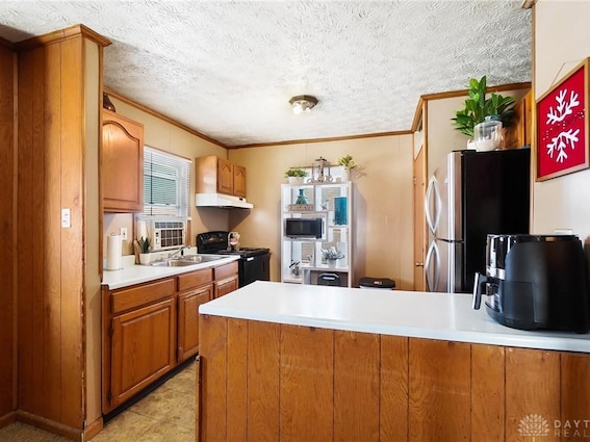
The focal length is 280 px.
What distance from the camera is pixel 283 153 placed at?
4.32 m

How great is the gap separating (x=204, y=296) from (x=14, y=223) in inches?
58.5

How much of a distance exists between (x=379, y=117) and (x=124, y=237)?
297 cm

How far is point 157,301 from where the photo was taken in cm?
221

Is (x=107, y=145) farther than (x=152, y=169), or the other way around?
(x=152, y=169)

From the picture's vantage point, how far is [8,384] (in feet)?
6.16

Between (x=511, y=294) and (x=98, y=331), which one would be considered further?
(x=98, y=331)

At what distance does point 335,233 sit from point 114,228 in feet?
8.54

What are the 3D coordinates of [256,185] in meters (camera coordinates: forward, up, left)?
(4.45, 0.56, 0.60)

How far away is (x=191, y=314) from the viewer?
2.58 metres

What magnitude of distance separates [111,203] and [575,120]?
9.03ft

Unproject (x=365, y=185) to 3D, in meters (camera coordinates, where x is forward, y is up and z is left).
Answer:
(3.96, 0.50, -1.01)

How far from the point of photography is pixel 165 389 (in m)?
2.29

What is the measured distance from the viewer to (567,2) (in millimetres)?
1151

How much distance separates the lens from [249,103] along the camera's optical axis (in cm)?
281

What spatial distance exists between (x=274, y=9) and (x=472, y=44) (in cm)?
132

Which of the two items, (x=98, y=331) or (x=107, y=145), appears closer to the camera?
(x=98, y=331)

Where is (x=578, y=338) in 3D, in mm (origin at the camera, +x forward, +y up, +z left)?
(895, -383, -923)

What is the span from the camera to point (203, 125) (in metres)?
3.48

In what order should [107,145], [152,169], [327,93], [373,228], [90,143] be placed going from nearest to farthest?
[90,143]
[107,145]
[327,93]
[152,169]
[373,228]

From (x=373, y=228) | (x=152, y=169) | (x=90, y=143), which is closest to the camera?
(x=90, y=143)

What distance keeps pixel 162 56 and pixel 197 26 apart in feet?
1.57

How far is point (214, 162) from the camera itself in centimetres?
366
